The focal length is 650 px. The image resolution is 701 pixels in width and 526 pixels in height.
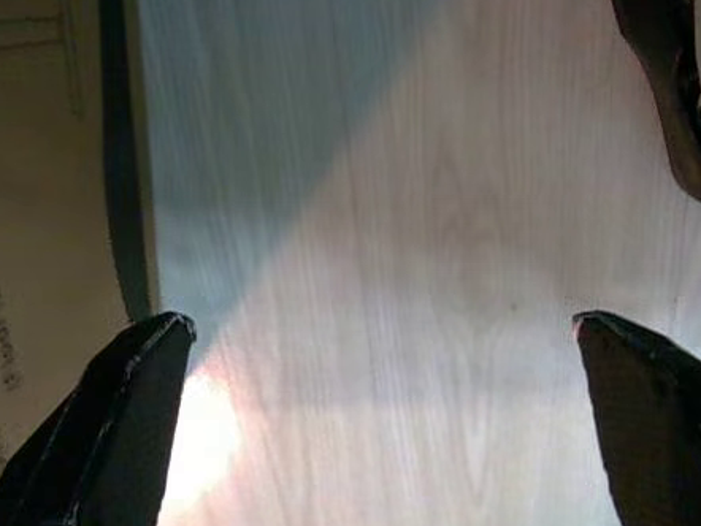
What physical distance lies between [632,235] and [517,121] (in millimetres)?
102

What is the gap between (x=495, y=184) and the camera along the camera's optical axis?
389 millimetres

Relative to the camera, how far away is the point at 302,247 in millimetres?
419

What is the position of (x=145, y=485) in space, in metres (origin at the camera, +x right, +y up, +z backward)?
(-0.027, -0.029, -0.083)

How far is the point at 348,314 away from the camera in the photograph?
0.442 metres

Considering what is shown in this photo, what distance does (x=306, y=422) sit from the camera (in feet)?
1.603

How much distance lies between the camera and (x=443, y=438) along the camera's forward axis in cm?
48.3

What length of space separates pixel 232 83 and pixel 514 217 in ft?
0.615

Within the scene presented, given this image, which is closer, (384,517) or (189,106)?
(189,106)

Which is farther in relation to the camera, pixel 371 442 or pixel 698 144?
pixel 371 442

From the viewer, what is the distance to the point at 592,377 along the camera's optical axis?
10.8cm

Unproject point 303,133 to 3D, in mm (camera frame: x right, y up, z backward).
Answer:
(-28, 77, -384)

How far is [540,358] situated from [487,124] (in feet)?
0.562

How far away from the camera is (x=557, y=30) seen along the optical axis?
34.9 cm

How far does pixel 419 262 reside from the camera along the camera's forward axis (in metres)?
0.419

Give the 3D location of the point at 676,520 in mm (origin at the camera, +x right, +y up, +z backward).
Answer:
(40, -32, -79)

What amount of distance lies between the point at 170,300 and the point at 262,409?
0.109 m

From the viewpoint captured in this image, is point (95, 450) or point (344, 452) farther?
point (344, 452)

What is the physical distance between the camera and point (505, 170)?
384 millimetres

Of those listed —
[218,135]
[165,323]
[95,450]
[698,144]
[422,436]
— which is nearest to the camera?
[95,450]

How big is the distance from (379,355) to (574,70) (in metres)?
0.224

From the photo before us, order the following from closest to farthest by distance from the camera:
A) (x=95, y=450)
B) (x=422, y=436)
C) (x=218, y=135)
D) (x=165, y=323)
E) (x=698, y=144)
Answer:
(x=95, y=450) → (x=165, y=323) → (x=698, y=144) → (x=218, y=135) → (x=422, y=436)

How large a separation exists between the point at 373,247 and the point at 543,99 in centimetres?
13.5
